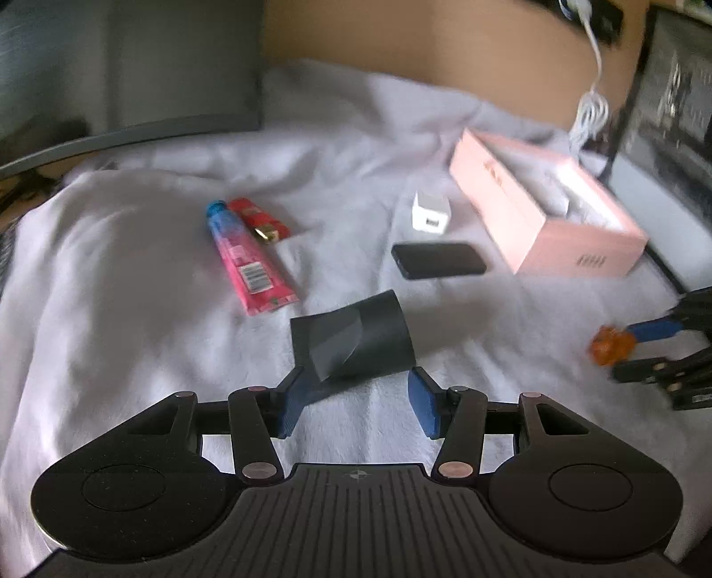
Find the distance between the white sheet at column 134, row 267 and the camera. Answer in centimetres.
around 19.6cm
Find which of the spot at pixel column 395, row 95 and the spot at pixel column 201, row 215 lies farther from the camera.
the spot at pixel column 395, row 95
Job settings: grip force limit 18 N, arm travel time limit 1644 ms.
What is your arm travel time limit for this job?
My arm travel time limit is 1644 ms.
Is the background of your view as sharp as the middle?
No, the background looks blurrier than the middle of the view.
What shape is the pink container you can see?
It is a rectangular box with an open top.
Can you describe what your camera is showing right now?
I see my black gripper with blue fingertips reaching toward a dark, folded-looking object on a rumpled pale cloth, with a tube, a small white block, a dark flat object and an open pink box further back, and another gripper at the right edge.
